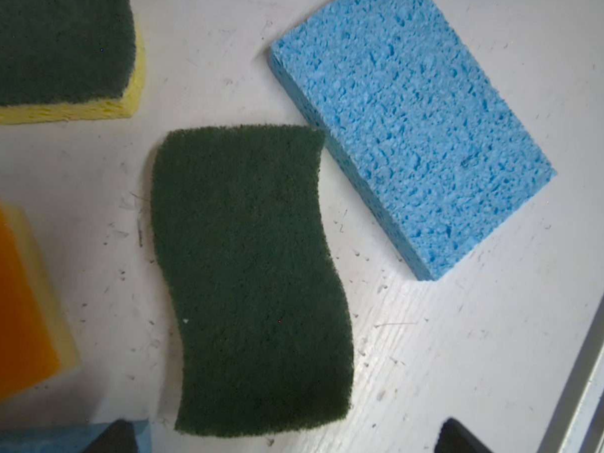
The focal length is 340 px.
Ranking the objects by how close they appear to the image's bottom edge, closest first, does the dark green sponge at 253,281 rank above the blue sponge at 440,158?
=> yes
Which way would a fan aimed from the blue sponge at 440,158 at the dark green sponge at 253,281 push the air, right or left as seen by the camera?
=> left
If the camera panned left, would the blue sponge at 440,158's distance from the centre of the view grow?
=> yes
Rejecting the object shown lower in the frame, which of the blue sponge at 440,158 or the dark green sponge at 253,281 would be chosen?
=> the blue sponge
